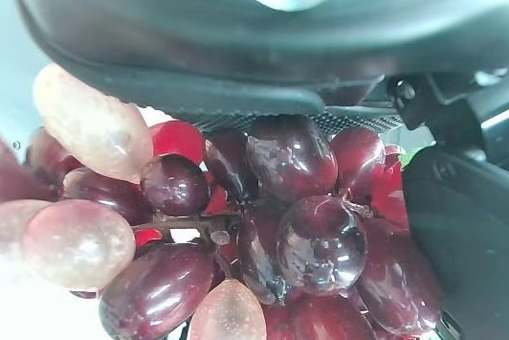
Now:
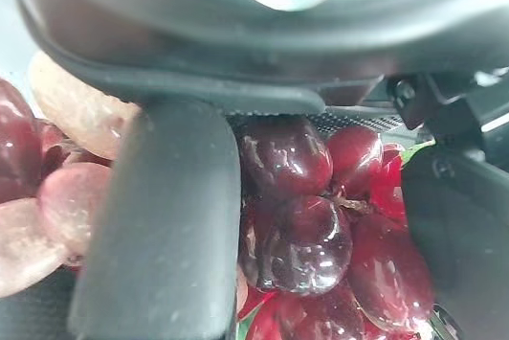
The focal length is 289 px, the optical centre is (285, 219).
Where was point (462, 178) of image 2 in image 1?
on the gripper
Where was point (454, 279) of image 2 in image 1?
on the gripper
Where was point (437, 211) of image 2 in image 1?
on the gripper
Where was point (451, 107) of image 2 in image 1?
on the gripper
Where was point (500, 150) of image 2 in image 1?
on the gripper
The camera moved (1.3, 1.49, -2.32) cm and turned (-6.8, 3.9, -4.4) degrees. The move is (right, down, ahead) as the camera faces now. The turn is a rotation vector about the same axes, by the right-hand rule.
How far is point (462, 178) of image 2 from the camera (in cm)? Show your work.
Match in image 1: it moves with the camera, so can't triangulate
Estimated depth ~ 5.7 cm
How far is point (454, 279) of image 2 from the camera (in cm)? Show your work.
Match in image 1: it moves with the camera, so can't triangulate
Estimated depth ~ 6.9 cm
